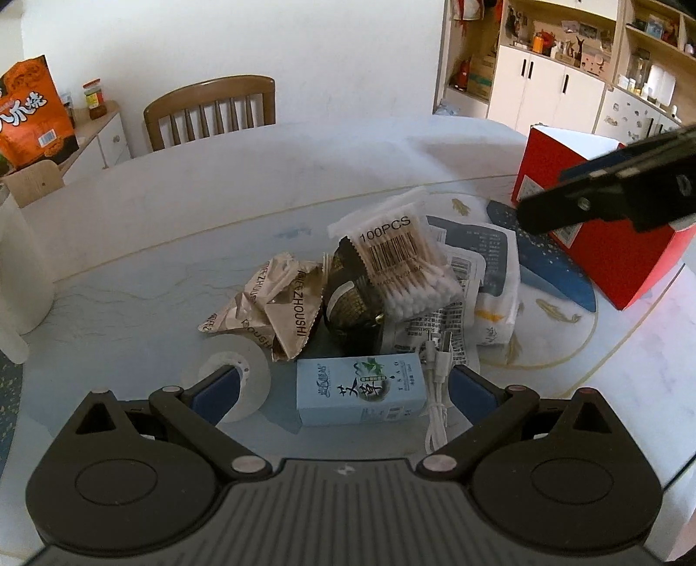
Query: Assuming the light blue box at column 380, row 388 stays put, should the tall red cardboard box at column 622, row 260 be carried down or up in the picture to reach it?
Result: Down.
Query: Pick the tall red cardboard box at column 622, row 260 as your reference: is the light blue box at column 380, row 388 to the left or to the right in the frame?
Result: Left.
